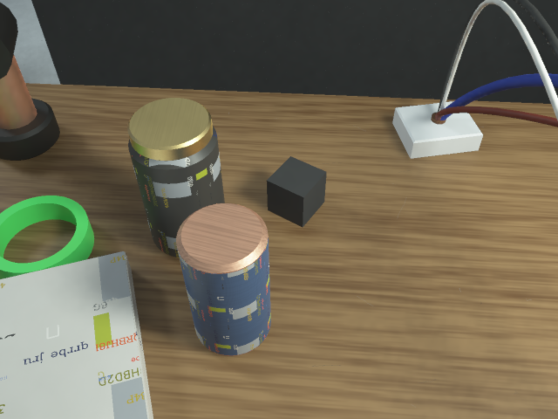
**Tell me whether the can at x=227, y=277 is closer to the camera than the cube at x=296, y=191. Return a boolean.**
true

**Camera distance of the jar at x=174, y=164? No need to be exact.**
444 mm

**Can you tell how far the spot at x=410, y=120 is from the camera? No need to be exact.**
636 mm

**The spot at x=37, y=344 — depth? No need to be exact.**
440 mm

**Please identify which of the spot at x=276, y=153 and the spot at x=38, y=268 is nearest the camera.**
the spot at x=38, y=268

